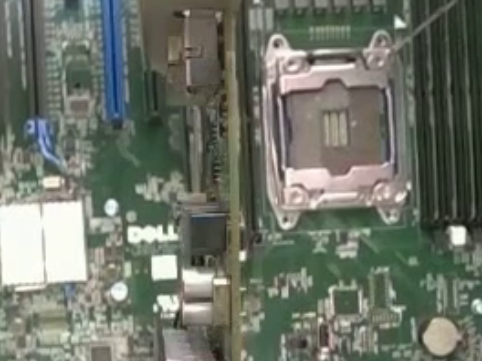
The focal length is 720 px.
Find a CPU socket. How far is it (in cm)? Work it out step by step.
Location: (331, 108)
Opposite edges: (330, 52), (339, 207)
Size in the image = √((339 - 330)² + (207 - 52)²) = 155 px
Actual size ≈ 8.2 cm
Distance = focal length · actual size / size in the image = 720 · 8.2 / 155 = 38.1 cm
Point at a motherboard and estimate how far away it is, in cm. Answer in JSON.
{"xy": [59, 157], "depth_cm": 37.9}
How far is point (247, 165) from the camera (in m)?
0.38
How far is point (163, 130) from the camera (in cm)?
38.1
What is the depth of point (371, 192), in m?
0.38
